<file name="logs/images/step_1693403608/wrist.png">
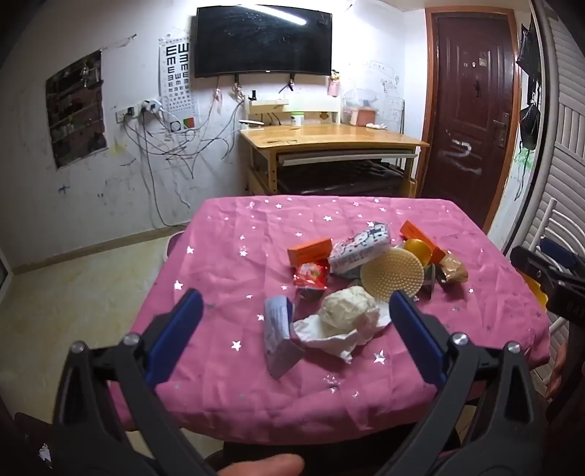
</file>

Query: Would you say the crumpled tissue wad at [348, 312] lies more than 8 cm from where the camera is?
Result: yes
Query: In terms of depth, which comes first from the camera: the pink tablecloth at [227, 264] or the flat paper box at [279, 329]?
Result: the flat paper box
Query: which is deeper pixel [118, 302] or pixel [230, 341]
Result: pixel [118, 302]
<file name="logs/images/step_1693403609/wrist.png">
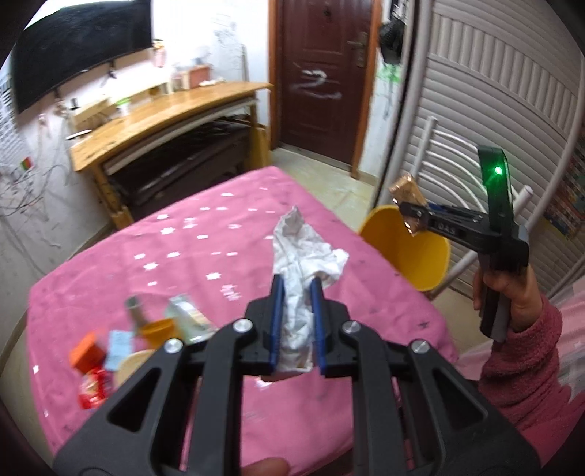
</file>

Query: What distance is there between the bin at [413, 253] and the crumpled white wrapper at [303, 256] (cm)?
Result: 51.9 cm
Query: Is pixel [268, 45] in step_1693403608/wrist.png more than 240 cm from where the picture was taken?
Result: no
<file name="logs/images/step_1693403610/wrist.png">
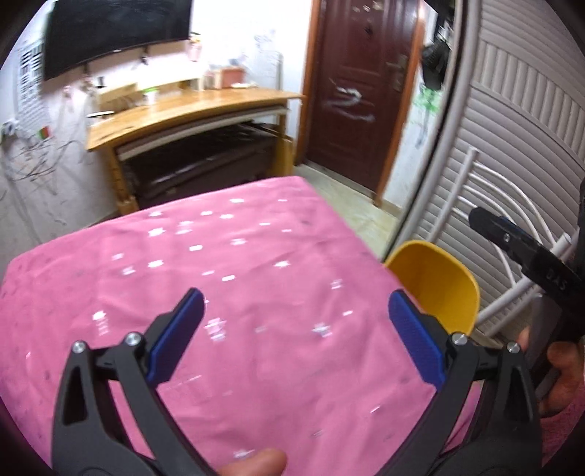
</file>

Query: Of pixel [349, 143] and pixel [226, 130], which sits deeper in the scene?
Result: pixel [349, 143]
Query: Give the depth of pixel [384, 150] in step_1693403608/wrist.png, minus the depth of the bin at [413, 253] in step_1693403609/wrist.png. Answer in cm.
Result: 63.5 cm
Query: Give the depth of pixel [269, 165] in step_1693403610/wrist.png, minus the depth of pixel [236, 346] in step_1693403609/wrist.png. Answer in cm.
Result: 132.1 cm
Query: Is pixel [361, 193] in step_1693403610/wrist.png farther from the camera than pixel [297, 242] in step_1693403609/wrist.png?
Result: yes
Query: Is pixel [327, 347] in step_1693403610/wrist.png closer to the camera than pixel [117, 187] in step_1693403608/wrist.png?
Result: yes
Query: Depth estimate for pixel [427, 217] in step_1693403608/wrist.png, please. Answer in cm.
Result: 39.8 cm
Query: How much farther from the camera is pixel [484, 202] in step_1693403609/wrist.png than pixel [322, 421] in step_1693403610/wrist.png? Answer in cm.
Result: 58.6 cm
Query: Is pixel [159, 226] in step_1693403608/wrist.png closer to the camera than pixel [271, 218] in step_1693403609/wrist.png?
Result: no
